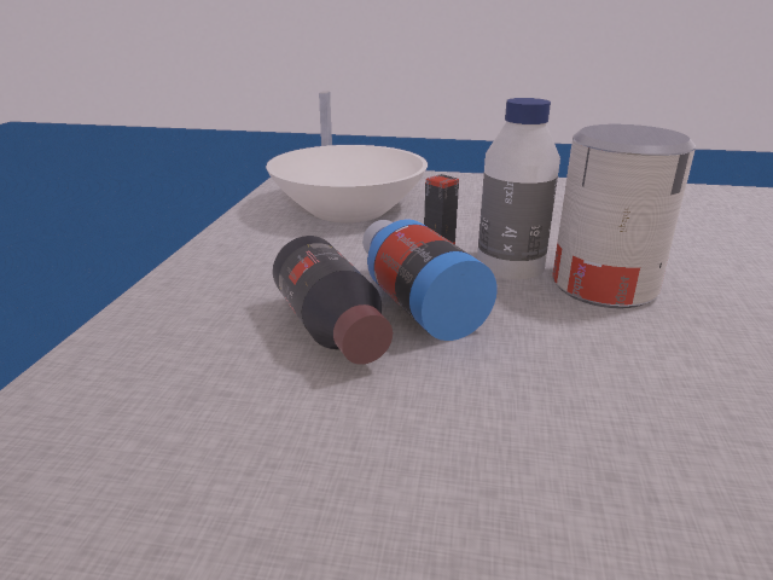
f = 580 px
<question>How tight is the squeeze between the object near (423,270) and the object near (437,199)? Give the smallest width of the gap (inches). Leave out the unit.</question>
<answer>1.2</answer>
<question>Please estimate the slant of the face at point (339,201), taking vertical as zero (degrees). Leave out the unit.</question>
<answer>38</answer>
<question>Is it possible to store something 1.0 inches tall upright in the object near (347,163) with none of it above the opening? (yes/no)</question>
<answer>yes</answer>
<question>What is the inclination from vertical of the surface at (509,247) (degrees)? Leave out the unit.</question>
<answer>0</answer>
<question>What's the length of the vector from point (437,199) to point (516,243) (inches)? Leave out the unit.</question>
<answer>2.7</answer>
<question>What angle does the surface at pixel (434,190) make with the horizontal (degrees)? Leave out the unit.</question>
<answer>90</answer>
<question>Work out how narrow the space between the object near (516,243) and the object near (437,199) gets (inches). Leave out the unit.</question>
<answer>0.7</answer>
